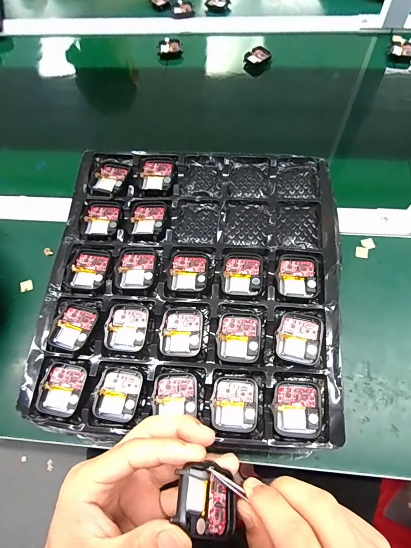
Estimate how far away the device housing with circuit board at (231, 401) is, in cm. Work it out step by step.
Edge pixels: (233, 378), (233, 432)
Actual span ≈ 4.4 cm
Span in the image = 432 - 378 = 54 px
Focal length ≈ 300 px
Distance = focal length × actual span / span in the image = 300 × 4.4 / 54 = 24.4 cm
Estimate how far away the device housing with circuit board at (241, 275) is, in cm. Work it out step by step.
Edge pixels: (241, 255), (241, 296)
Actual span ≈ 3.8 cm
Span in the image = 296 - 255 = 41 px
Distance = focal length × actual span / span in the image = 300 × 3.8 / 41 = 27.8 cm
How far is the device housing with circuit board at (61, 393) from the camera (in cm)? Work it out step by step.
Edge pixels: (69, 364), (53, 416)
Actual span ≈ 4.7 cm
Span in the image = √((69 - 53)² + (416 - 364)²) = 54 px
Distance = focal length × actual span / span in the image = 300 × 4.7 / 54 = 26.1 cm
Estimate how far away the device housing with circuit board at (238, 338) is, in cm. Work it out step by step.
Edge pixels: (238, 314), (238, 362)
Actual span ≈ 4.2 cm
Span in the image = 362 - 314 = 48 px
Distance = focal length × actual span / span in the image = 300 × 4.2 / 48 = 26.2 cm
